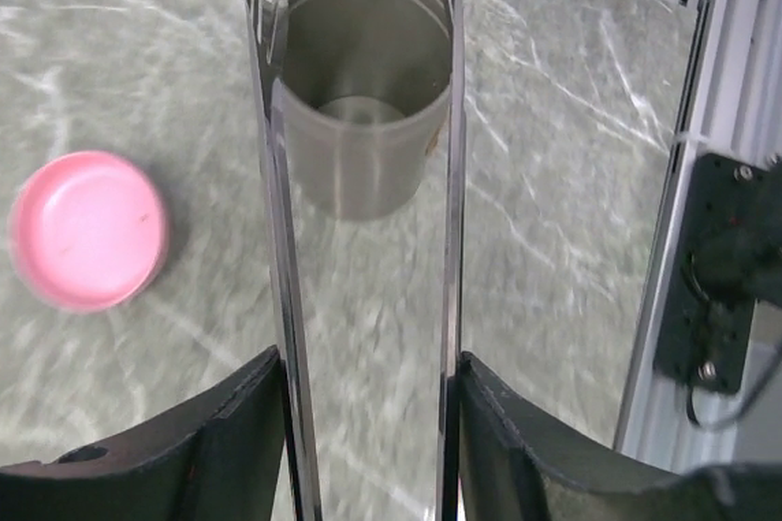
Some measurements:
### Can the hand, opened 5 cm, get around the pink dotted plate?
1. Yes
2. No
2

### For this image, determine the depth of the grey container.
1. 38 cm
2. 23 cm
1

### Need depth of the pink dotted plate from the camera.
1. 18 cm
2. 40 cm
2

